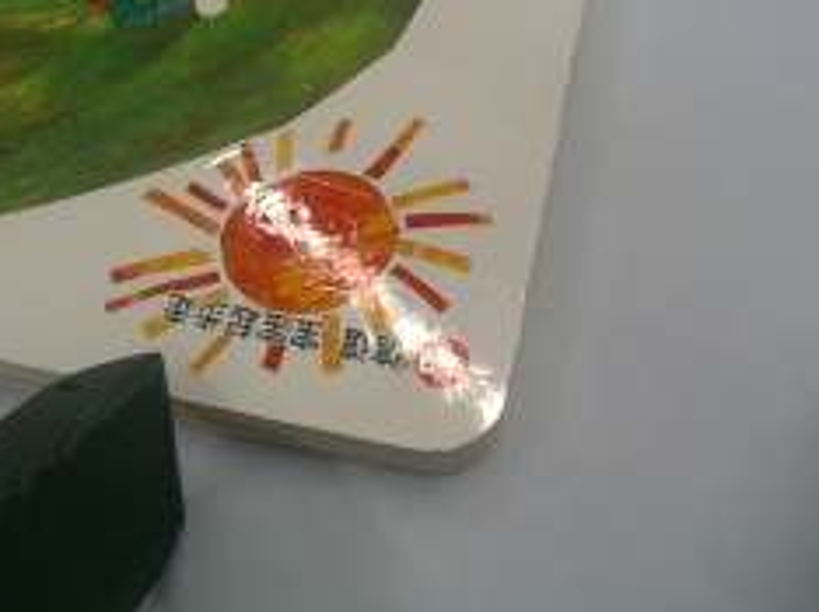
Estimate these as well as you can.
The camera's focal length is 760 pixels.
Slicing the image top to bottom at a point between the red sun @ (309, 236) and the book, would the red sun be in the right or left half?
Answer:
Right
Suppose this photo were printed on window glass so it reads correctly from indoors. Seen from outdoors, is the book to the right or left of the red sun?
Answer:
Right
